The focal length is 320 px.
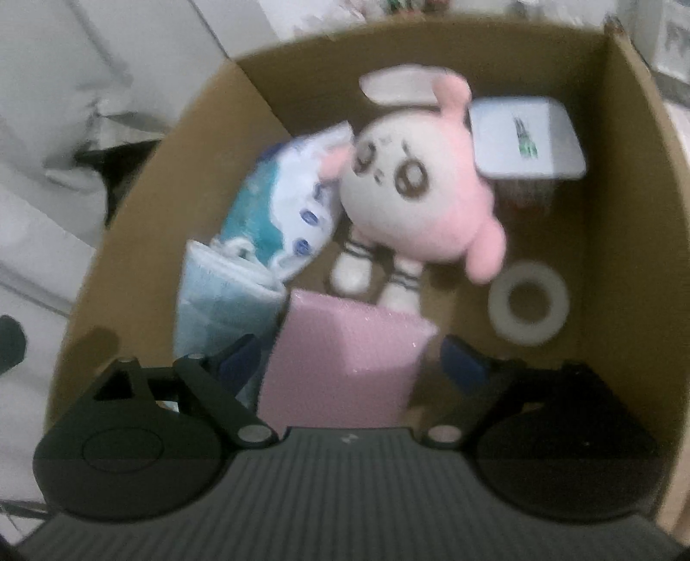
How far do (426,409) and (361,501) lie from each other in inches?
5.23

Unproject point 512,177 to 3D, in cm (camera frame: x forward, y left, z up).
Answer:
(14.9, -8.5, 4.6)

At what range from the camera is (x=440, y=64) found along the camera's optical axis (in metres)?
0.176

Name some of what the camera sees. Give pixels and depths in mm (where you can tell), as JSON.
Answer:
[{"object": "white tape roll", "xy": [528, 302], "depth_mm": 160}, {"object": "blue-and-white soft pack", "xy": [285, 203], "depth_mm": 203}, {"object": "folded light-blue quilted cloth", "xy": [220, 302], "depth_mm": 158}, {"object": "cardboard box", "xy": [625, 225]}, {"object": "pink block", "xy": [345, 367]}, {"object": "pink plush doll", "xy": [414, 194], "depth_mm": 156}]

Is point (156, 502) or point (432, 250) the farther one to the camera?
point (432, 250)

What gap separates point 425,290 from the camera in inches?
7.50

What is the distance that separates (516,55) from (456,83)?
1.76 inches

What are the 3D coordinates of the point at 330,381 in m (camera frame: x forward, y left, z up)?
(0.159, 0.010, -0.060)

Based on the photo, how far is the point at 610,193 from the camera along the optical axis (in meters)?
0.119

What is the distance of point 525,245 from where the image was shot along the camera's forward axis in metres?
0.175

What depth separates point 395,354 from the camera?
0.154 metres

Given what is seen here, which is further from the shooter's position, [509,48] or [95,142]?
[95,142]

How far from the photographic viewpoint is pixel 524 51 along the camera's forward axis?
13.9 cm

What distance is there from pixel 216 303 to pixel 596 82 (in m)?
0.251

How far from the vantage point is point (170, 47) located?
2.839 ft

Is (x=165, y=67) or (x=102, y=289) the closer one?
(x=102, y=289)

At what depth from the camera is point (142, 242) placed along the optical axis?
187mm

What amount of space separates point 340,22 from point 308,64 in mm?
1112
